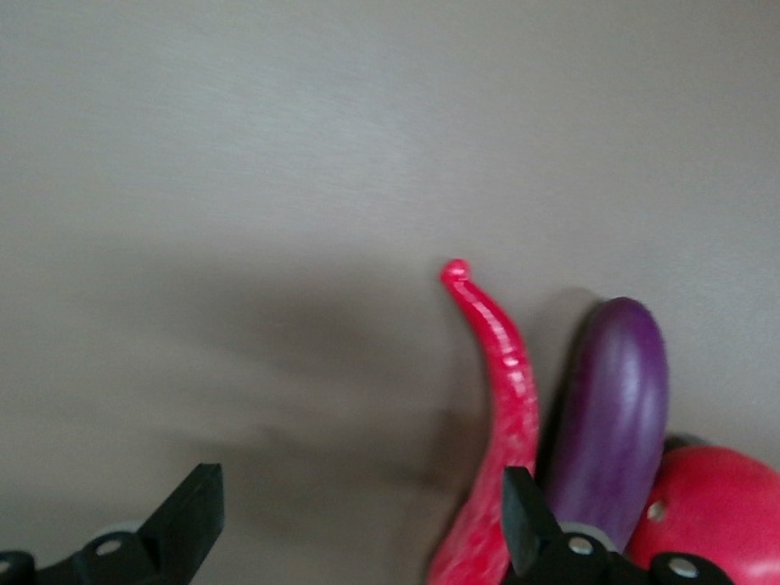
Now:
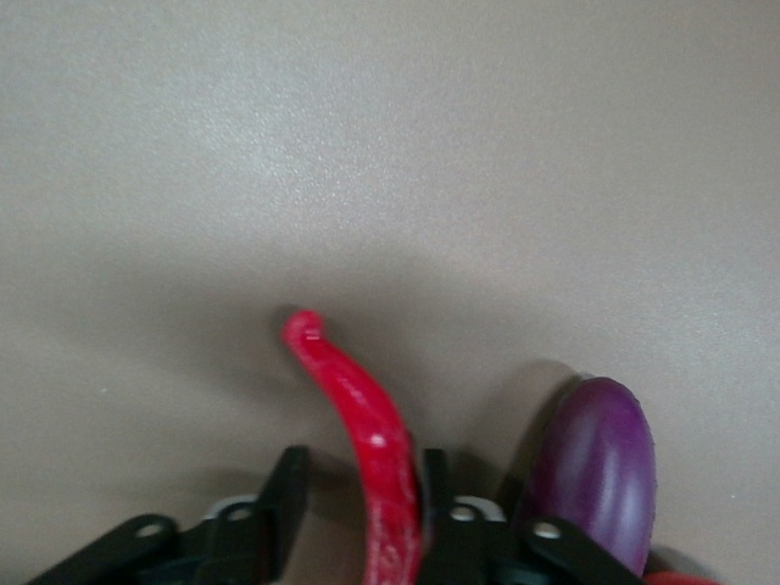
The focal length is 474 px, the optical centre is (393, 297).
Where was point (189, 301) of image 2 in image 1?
[349, 254]
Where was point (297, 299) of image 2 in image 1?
[426, 250]
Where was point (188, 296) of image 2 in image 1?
[348, 251]
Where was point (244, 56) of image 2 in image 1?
[387, 73]
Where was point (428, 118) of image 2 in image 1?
[518, 112]
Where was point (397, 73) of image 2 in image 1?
[496, 80]
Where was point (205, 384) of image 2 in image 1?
[360, 315]
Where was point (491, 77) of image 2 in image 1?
[564, 79]
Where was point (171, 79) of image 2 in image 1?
[336, 93]
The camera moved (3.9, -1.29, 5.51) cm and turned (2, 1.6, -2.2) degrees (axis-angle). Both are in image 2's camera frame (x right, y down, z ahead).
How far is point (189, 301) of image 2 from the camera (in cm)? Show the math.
In image 1: (349, 254)
Lens distortion: small
Corrected for the turn = (349, 254) rotated by (-2, -1.6, 2.2) degrees = (337, 269)
Disparity in x = 337 - 189 = 148 px
Pixels from centre = 337 - 393 = -56 px
Depth = (focal length × move right - pixels from centre × move ahead) / disparity = (474 × 3.9 - (-56) × 5.51) / 148 = (1848.6 - (-308.56)) / 148 = 2157.16 / 148 = 14.6 cm
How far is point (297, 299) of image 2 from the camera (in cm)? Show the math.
In image 1: (426, 250)
Lens distortion: small
Corrected for the turn = (426, 250) rotated by (-2, -1.6, 2.2) degrees = (414, 268)
Disparity in x = 414 - 297 = 117 px
Pixels from centre = 414 - 393 = 21 px
Depth = (focal length × move right - pixels from centre × move ahead) / disparity = (474 × 3.9 - 21 × 5.51) / 117 = (1848.6 - 115.71) / 117 = 1732.89 / 117 = 14.8 cm
